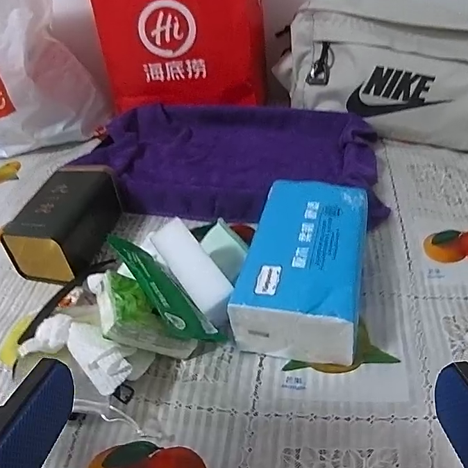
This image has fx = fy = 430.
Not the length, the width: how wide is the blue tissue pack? Approximately 9cm.
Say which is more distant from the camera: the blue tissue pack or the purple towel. The purple towel is the farther one.
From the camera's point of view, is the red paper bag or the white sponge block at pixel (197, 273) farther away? The red paper bag lies farther out.
